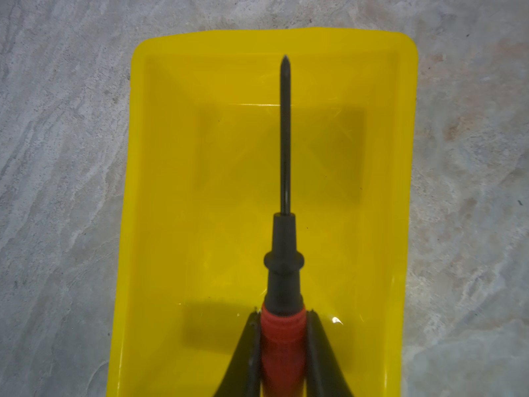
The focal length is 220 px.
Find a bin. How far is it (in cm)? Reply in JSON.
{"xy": [160, 206], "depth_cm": 17.3}
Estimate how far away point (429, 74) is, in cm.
19.7
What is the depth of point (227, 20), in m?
0.222
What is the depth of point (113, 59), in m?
0.237
